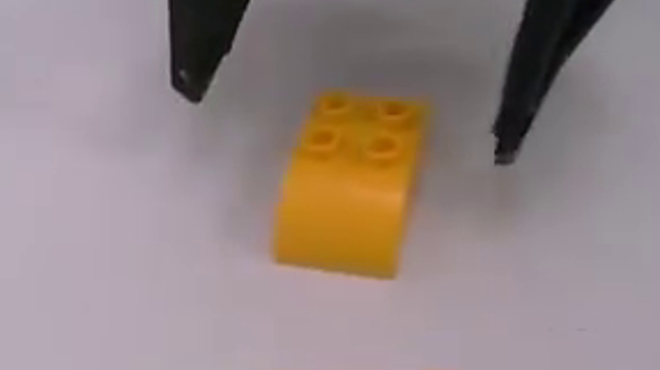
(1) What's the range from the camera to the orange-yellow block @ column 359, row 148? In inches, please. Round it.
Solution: 9 inches
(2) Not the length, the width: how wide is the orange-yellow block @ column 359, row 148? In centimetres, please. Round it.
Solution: 3 centimetres
